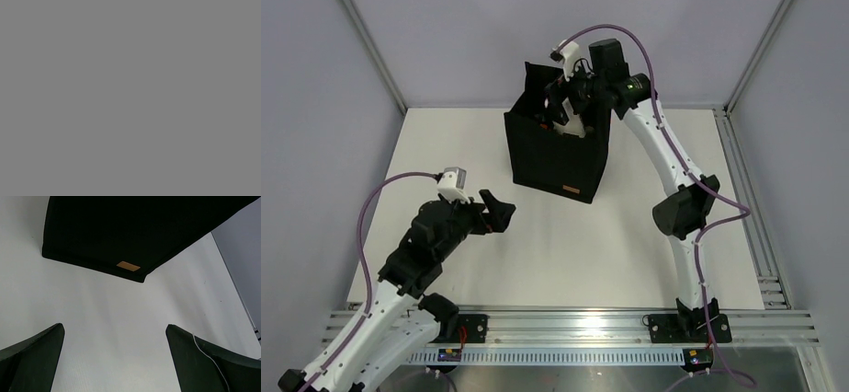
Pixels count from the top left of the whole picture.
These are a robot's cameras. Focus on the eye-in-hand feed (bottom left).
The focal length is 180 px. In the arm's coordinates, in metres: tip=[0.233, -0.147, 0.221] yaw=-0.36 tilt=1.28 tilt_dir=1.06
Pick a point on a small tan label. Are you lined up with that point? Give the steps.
Small tan label: at (128, 265)
Where the gripper would land if lowered straight down: (66, 355)
Error right in the image ≈ 0.109 m
Error up in the image ≈ 0.204 m
Image right, in the arm's axes = (cos(yaw), sin(yaw)) = (cos(-0.36), sin(-0.36)) = (0.936, -0.352)
Image up, in the arm's axes = (-sin(yaw), cos(yaw)) = (0.352, 0.936)
Move = error right · image right + error up · image up = 0.109 · (0.936, -0.352) + 0.204 · (0.352, 0.936) = (0.174, 0.153) m
Target = tip + move = (0.233, -0.147) + (0.174, 0.153) = (0.407, 0.006) m
Distance to move = √(0.174² + 0.153²) = 0.232 m
Lined up (within 0.02 m)? 0.232 ≥ 0.02, so no
